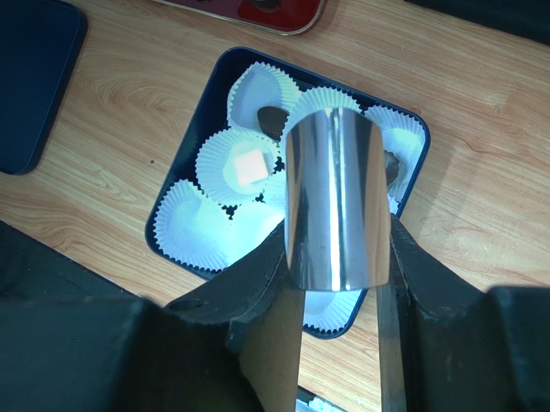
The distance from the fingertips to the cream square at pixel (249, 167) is 9.5 in.
